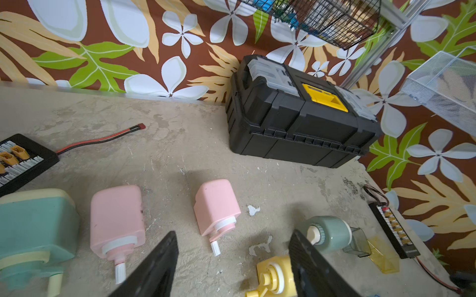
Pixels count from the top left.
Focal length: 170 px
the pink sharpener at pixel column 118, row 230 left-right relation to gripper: left
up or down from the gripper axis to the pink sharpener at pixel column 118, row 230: down
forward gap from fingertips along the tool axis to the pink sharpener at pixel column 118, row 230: 6.8 centimeters
